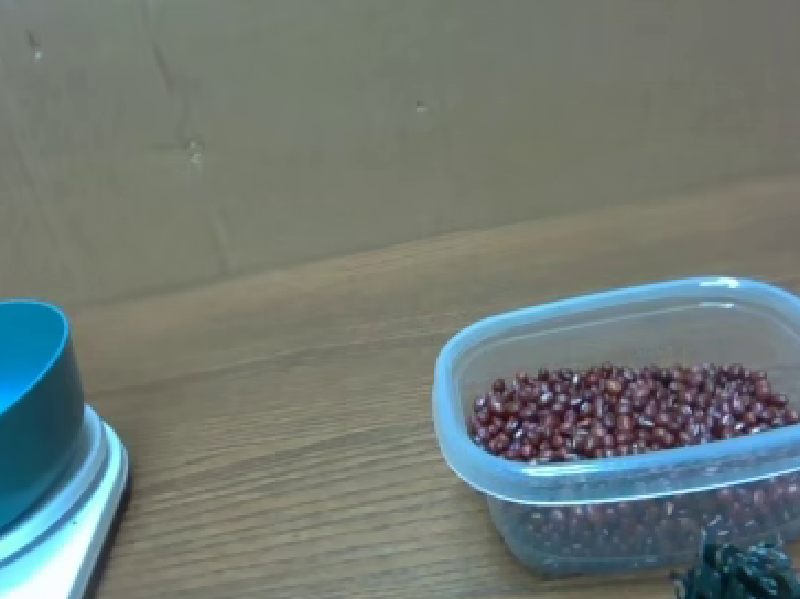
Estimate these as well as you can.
<question>Should the white scale @ (45, 551) be moved right in order to line up with the stationary gripper? (yes/no)</question>
<answer>yes</answer>
<question>Determine if the bowl @ (622, 514) sits right or left of the white scale @ (45, 551) in the picture.</question>
<answer>right</answer>
